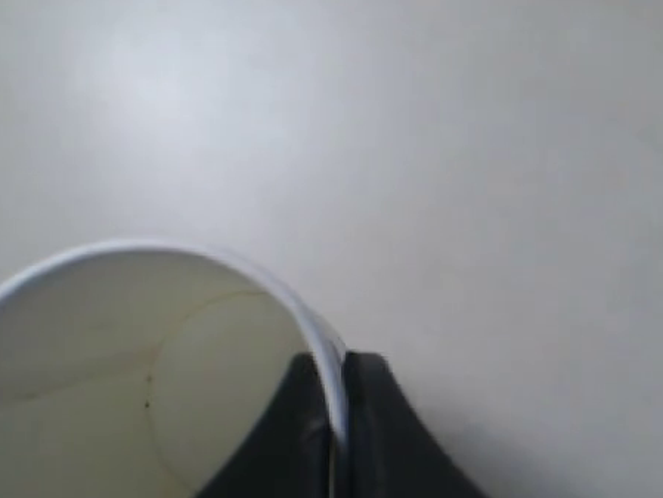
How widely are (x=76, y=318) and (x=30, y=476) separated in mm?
29

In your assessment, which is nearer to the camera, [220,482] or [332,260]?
[220,482]

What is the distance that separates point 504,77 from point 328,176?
62 mm

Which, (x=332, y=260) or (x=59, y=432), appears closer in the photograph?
(x=59, y=432)

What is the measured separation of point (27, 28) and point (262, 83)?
108 mm

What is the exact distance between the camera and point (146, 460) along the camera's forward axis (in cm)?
16.1

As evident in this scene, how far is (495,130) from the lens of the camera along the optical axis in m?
0.22

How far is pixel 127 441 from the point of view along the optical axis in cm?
15.8

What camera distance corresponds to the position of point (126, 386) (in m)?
0.16

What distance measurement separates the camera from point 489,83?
0.22 meters

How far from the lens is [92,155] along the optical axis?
0.870ft

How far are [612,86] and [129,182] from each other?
0.16m

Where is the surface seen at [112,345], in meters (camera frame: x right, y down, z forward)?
(-0.044, 0.019, 0.150)

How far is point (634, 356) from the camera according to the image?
0.19 m

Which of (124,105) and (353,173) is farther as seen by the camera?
(124,105)

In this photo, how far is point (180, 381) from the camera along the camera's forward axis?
167 mm

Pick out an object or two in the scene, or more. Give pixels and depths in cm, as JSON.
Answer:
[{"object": "paper cup", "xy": [65, 407], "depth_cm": 14.4}]

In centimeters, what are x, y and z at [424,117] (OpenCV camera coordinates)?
(2.9, -4.1, 22.5)
